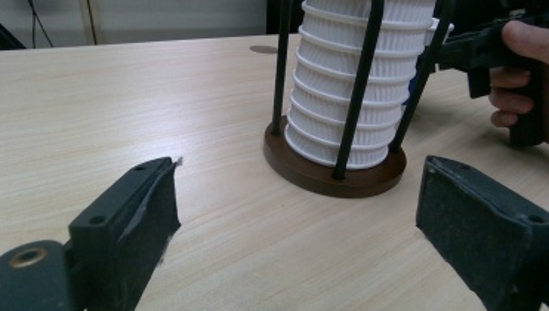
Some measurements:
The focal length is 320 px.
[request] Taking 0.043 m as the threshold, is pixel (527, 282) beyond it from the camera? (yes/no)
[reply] Yes.
